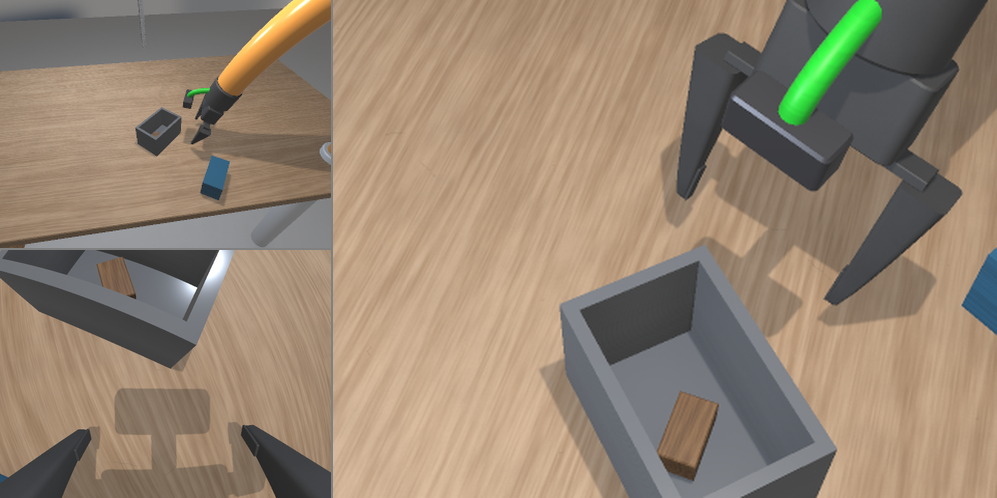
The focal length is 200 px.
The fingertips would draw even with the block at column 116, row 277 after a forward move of 0.04 m.
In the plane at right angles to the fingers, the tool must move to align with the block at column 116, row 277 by 0.04 m to the left and 0.10 m up.
